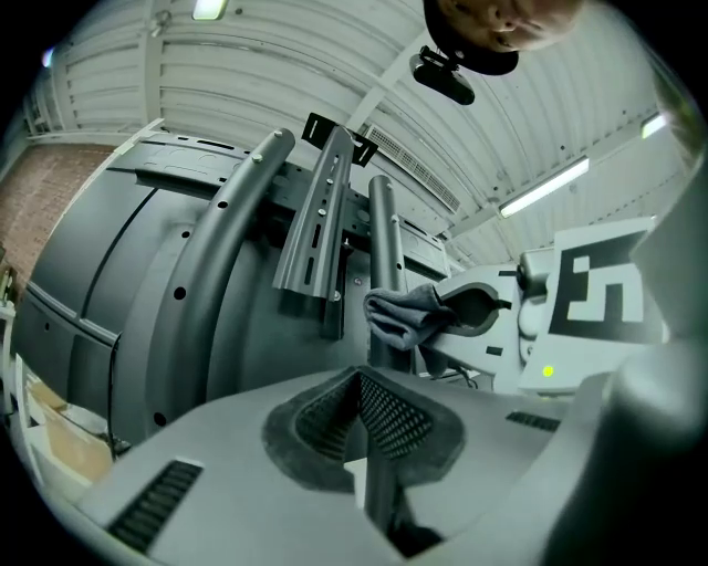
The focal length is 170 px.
gripper aperture needed for the cloth at pixel (402,318)?
A) 28 millimetres
B) 48 millimetres
B
Say the depth of the cloth at pixel (402,318).
A) 66 millimetres
B) 131 millimetres
C) 33 millimetres
B
